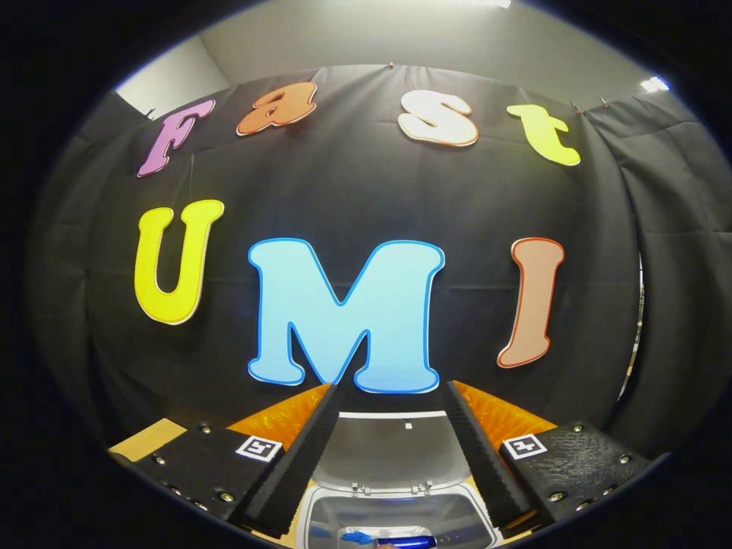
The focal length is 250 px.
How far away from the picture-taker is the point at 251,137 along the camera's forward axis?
0.436m

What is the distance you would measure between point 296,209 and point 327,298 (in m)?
0.188

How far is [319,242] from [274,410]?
0.331 meters

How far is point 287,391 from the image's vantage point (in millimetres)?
392

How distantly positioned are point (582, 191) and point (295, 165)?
66.8 cm

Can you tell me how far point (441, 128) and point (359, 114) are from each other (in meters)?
0.182

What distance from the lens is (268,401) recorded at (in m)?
0.396

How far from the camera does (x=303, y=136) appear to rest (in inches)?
16.76

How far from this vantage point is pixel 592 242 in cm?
37.7

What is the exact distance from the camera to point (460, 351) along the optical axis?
38.0 centimetres

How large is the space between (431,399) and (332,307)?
26.4cm

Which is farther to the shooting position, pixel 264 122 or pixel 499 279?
pixel 264 122

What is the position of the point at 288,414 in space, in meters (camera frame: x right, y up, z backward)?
(-0.041, -0.079, -0.099)

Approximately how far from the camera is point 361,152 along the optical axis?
16.32 inches

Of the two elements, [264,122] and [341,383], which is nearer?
[341,383]

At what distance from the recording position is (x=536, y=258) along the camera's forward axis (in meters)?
0.382

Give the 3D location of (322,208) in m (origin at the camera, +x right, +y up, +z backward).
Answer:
(-0.078, 0.131, -0.406)

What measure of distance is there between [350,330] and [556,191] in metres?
0.549

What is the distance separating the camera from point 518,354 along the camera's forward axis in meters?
0.388

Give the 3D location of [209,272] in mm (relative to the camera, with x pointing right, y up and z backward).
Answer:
(-313, 7, -410)
